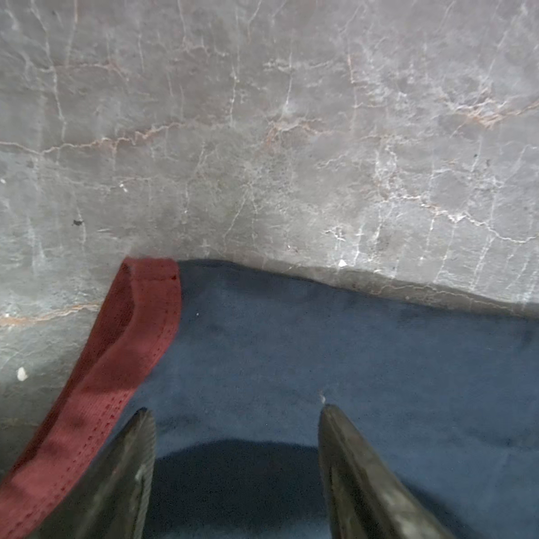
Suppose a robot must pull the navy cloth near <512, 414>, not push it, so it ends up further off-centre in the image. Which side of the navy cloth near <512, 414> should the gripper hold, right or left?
Right

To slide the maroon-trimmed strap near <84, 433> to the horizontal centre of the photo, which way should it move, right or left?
Right

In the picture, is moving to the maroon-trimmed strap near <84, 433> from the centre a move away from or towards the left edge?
Towards

